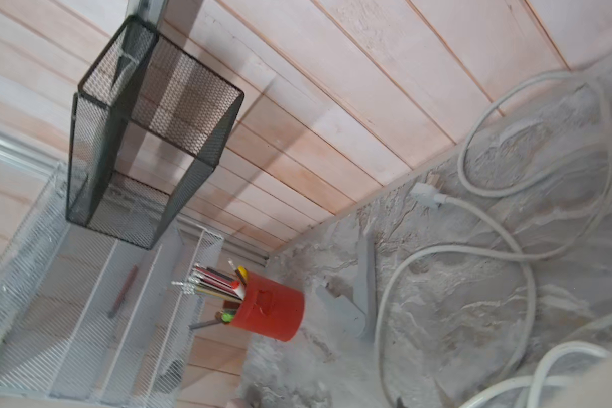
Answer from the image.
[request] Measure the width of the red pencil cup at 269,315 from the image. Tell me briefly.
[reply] Side to side, the width of the red pencil cup at 269,315 is about 4.2 in.
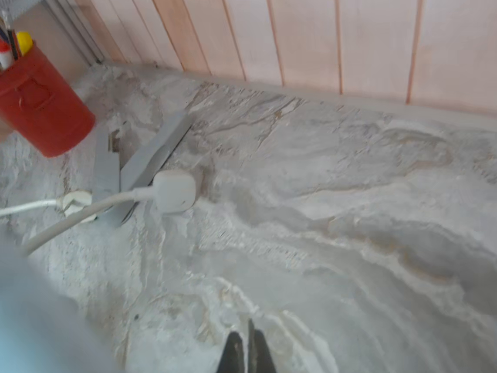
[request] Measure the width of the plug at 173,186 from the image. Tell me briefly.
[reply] Side to side, the width of the plug at 173,186 is about 1.5 in.
